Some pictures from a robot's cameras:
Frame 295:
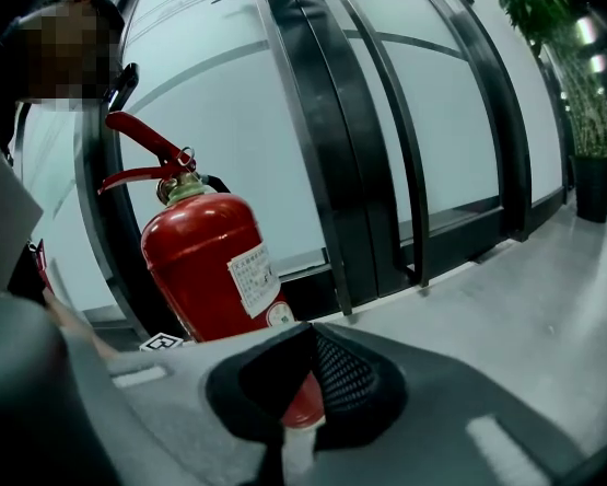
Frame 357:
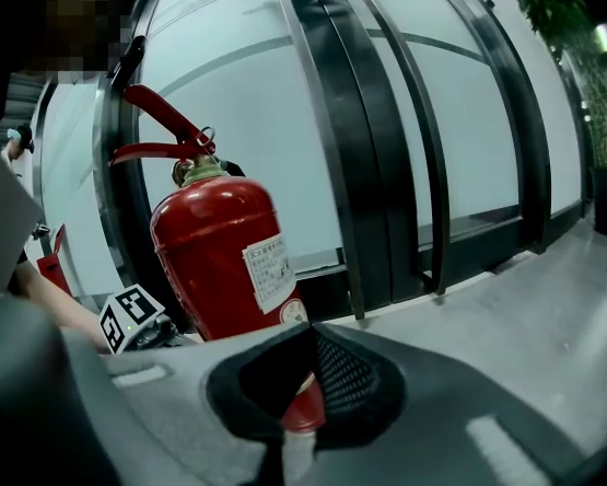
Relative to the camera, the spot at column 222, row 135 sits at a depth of 37.0 cm.
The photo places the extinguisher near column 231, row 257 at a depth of 12.4 cm.
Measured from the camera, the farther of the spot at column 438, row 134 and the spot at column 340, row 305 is the spot at column 340, row 305.
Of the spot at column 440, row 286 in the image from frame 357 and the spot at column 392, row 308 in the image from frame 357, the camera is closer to the spot at column 440, row 286 in the image from frame 357.
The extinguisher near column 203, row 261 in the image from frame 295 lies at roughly 12.9 cm from the camera.
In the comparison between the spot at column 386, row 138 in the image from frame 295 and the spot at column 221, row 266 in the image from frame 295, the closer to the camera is the spot at column 221, row 266 in the image from frame 295.
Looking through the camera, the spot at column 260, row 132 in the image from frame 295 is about 36.7 cm away.
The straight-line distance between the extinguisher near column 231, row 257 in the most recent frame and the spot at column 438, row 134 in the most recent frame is 45.5 cm.
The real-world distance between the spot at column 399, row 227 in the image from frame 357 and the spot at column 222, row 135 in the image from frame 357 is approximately 53.6 cm.
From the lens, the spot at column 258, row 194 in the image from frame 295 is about 41.0 cm away.
